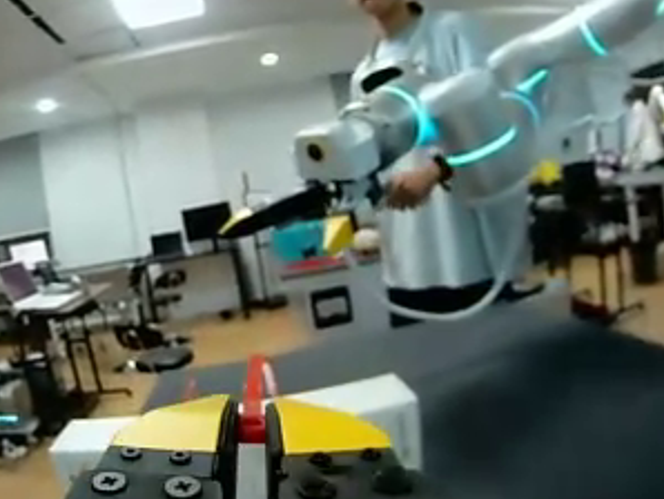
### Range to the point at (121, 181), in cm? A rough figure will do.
471

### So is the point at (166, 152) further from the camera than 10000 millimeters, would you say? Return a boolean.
False

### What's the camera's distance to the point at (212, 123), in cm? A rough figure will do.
489

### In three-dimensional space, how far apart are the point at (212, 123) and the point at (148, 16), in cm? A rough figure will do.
201

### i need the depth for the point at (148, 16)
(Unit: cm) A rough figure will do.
291

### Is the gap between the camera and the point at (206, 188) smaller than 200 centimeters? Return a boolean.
False

